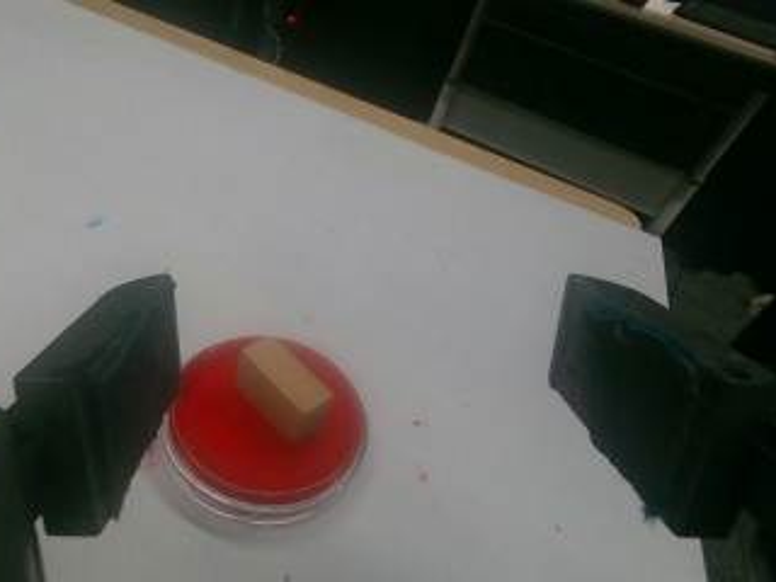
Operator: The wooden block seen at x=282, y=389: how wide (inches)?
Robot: Approx. 1.0 inches
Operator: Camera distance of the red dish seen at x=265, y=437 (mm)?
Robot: Approx. 195 millimetres
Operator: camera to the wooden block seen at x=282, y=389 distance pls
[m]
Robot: Approx. 0.184 metres
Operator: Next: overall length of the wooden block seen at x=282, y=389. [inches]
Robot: Approx. 1.6 inches
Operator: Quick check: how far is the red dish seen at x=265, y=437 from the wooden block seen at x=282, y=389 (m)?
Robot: Approx. 0.024 metres
